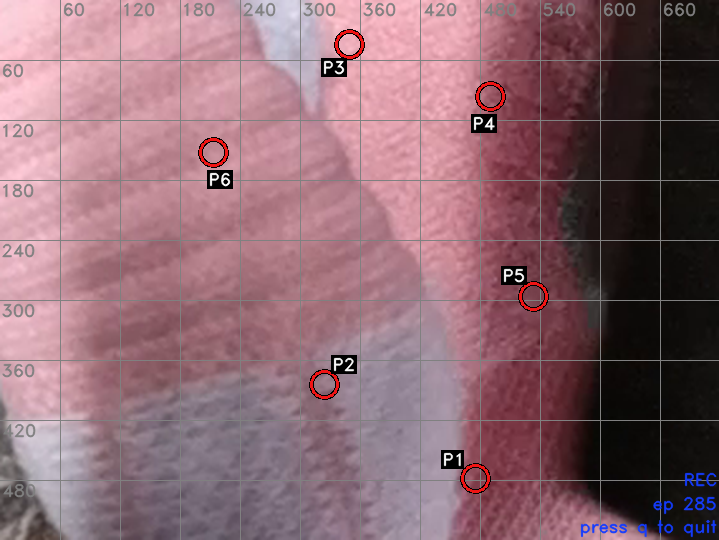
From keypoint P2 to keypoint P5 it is 1.3 in.
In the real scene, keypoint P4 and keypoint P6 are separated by 1.5 in, point to point.
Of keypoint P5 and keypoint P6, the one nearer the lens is keypoint P6.
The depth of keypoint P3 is 3.2 in.
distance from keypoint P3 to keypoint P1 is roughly 1.7 in
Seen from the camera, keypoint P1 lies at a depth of 3.2 in.
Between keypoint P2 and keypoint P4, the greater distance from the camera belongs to keypoint P4.
